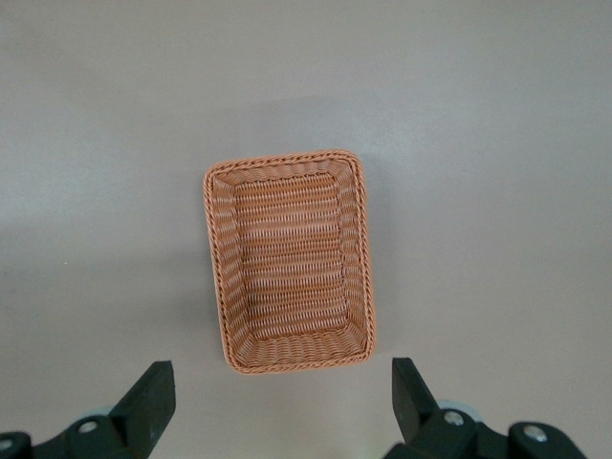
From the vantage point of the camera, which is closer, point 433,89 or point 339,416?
point 433,89

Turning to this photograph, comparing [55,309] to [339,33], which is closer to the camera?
[339,33]

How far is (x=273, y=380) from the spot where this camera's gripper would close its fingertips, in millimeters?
540

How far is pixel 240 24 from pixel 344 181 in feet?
0.991

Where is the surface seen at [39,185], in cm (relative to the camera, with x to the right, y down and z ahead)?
(-45.8, -7.7, 62.5)

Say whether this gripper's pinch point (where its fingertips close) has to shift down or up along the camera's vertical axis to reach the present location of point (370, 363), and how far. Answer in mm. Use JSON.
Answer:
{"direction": "down", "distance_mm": 175}

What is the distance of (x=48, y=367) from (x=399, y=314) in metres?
0.637

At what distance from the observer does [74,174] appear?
0.622m

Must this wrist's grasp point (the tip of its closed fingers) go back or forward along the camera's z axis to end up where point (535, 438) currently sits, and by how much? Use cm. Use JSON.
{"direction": "back", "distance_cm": 7.1}

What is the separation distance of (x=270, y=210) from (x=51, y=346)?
0.467 m

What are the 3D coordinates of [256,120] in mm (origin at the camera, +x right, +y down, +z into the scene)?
(-84, -182, 607)

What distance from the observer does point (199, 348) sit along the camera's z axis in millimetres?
655

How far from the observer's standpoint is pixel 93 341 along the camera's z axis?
2.151 feet

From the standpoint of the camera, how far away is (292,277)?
0.636 m

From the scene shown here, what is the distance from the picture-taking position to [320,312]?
2.109 feet

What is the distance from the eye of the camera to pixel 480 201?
0.617 m

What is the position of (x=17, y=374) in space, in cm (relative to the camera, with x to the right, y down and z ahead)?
(-52.6, 26.0, 66.5)

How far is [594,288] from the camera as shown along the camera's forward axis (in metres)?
0.631

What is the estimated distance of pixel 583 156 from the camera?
0.605 meters

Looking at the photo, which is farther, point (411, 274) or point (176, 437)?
point (176, 437)

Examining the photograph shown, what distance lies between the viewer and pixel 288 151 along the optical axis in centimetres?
61.2

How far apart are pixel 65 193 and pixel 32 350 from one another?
292 mm

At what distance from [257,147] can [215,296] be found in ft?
0.872

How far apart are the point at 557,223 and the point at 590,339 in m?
0.218

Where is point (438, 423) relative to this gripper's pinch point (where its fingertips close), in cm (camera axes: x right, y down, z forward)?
(4.8, -0.6, -6.0)
